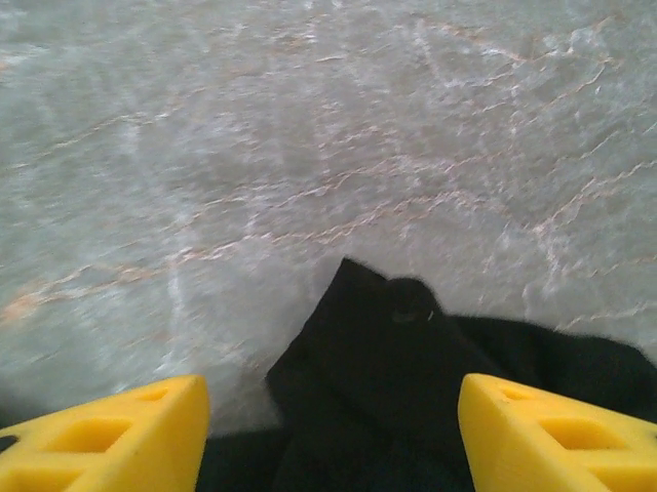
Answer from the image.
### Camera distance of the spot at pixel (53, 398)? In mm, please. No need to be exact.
About 152 millimeters

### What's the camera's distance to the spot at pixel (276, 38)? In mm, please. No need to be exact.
About 169 millimeters

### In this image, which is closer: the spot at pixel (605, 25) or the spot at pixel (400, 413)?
The spot at pixel (400, 413)

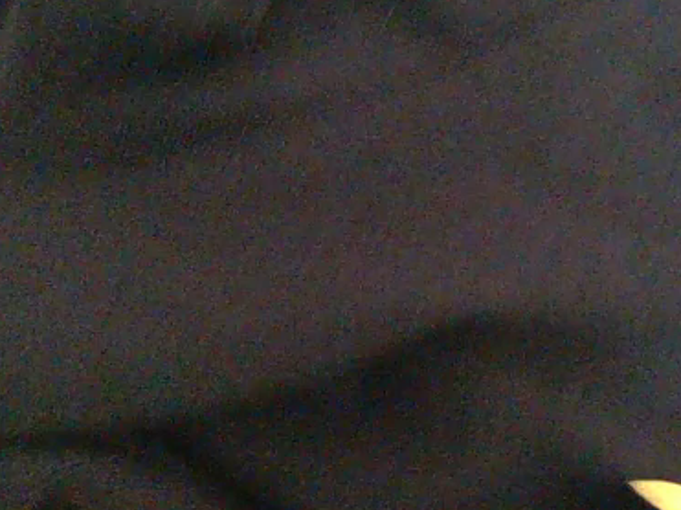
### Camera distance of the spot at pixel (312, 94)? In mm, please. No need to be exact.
About 110 millimeters

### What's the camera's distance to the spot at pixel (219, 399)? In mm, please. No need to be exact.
About 97 millimeters

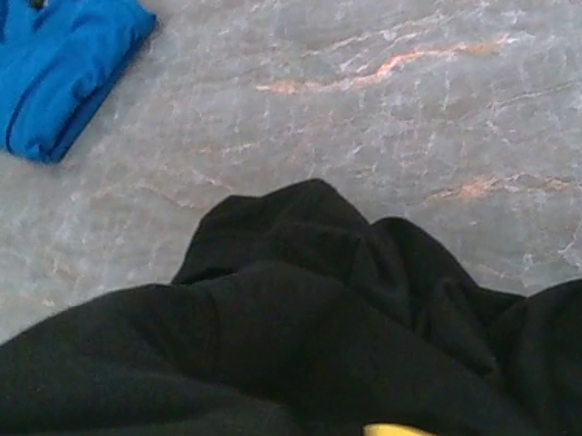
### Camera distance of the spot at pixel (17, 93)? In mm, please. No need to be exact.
About 519 millimeters

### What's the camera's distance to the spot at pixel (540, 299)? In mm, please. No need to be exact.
About 258 millimeters

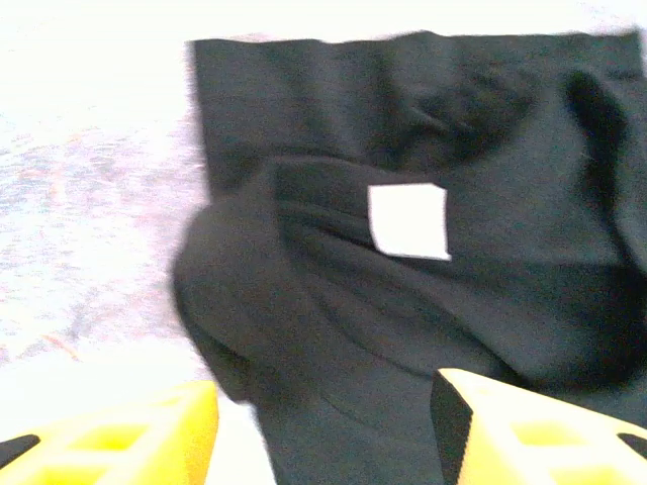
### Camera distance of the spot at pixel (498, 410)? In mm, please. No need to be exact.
About 72 millimeters

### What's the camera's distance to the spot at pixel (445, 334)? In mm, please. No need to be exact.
About 180 millimeters

